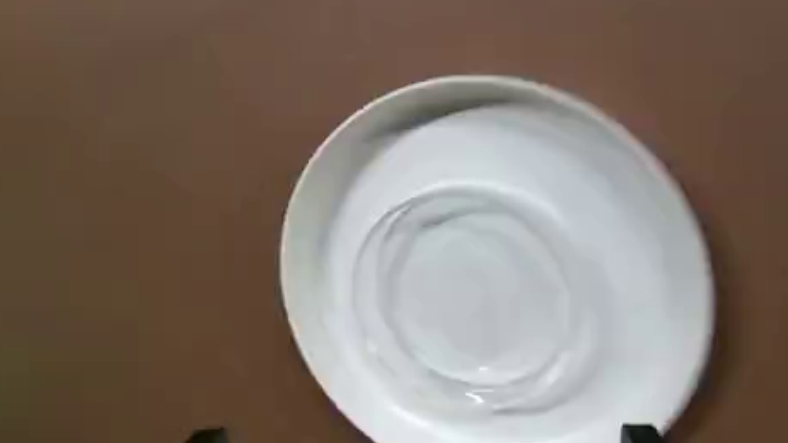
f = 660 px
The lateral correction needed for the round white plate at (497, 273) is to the right.
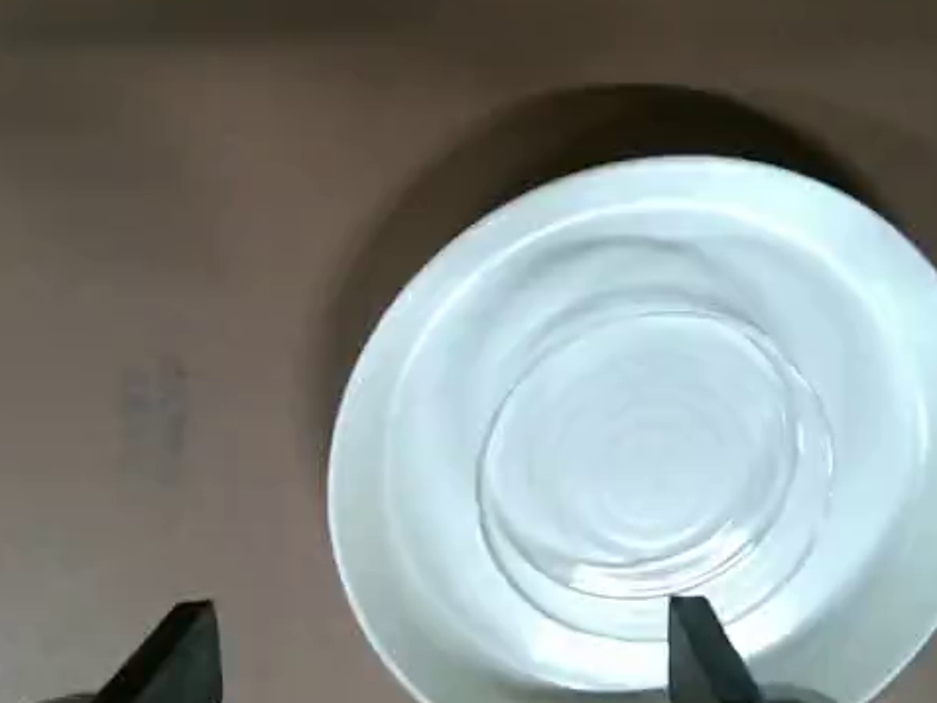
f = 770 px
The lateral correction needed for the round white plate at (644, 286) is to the right.
